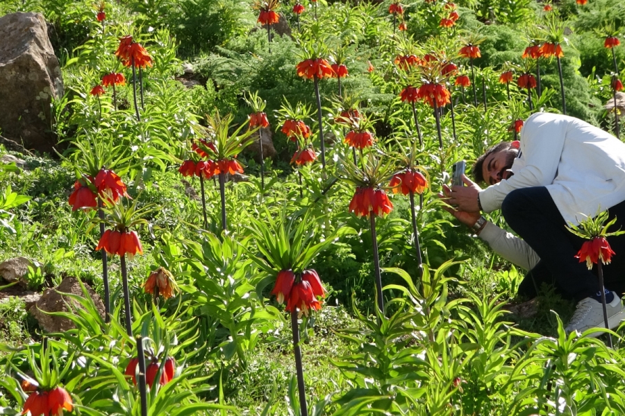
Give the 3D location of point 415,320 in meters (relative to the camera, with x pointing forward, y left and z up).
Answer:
(5.34, -0.38, -0.42)

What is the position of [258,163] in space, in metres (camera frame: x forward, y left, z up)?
(13.20, 0.50, 0.41)

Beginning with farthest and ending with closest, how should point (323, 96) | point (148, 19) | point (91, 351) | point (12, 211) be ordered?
point (148, 19), point (323, 96), point (12, 211), point (91, 351)

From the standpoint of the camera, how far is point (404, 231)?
8.67 m

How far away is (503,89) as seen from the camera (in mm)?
15852

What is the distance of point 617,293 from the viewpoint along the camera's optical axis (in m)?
8.03

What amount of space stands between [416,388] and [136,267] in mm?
3903

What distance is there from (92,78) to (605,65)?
9892mm

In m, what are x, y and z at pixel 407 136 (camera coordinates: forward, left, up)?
(10.68, -0.71, 0.53)

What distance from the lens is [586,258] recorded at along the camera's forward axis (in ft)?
19.3

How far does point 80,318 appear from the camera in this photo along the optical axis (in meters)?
5.43

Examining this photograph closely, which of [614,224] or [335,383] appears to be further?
[614,224]

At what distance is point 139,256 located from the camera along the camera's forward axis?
8.76 m

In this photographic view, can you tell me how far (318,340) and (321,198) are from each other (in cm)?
144

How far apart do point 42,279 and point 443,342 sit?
3.36 metres

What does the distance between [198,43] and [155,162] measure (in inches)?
264

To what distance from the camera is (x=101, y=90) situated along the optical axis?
11227 mm

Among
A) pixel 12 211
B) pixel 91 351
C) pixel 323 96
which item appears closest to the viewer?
pixel 91 351

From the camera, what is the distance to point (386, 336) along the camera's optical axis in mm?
4828

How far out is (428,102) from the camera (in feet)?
30.9

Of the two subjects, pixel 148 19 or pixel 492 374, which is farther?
pixel 148 19

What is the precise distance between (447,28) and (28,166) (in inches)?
325
